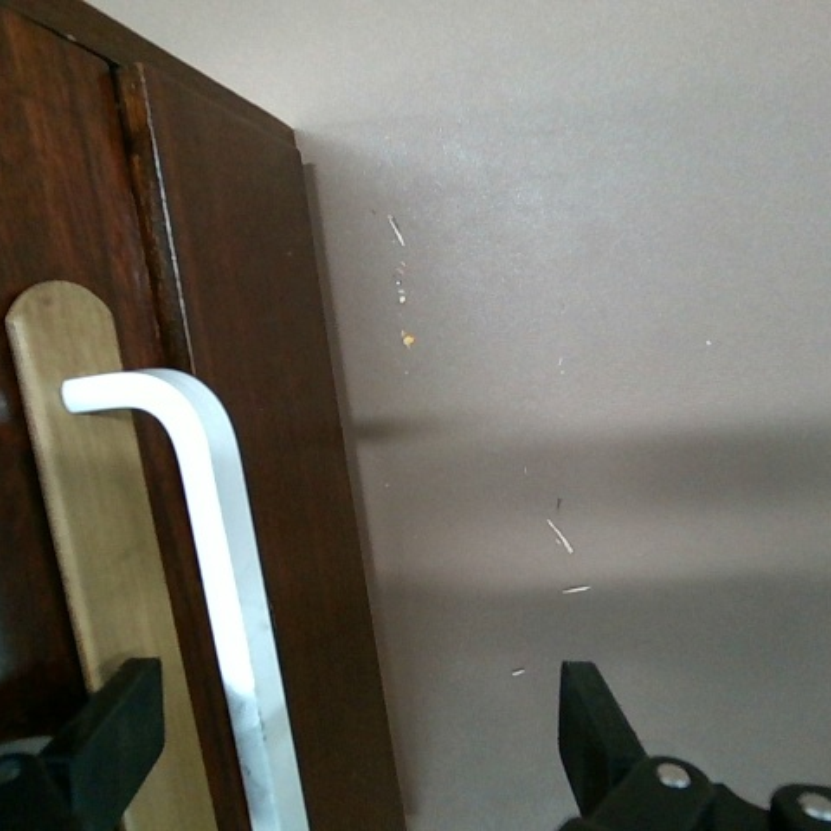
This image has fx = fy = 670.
Q: TCP to the handle at 220,520, side/vertical/depth components? In centimeters, please. Number only. Use signs: + is right and down and forward.
A: -2.7, -4.5, -2.4
